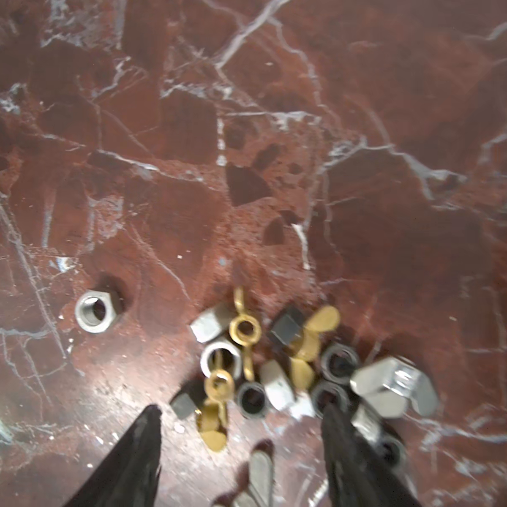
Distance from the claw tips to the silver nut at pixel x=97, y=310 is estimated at 12.9 centimetres.
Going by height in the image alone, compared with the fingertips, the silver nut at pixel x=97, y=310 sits higher.
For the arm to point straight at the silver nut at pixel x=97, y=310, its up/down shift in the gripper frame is 2.4 centimetres down.
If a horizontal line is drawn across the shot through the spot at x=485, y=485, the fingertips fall above it.
